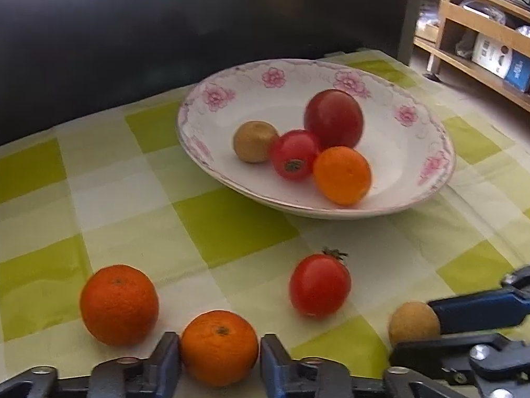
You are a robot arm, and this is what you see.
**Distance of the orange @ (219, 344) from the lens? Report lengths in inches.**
5.4 inches.

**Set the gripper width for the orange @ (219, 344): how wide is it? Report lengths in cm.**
2.9 centimeters.

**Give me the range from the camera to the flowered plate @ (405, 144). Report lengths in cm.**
24.7 centimeters.

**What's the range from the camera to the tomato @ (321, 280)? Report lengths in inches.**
6.6 inches.

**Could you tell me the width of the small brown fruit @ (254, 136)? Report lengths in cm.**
2.3 centimeters.

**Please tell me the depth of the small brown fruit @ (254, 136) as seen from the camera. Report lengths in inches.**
8.9 inches.

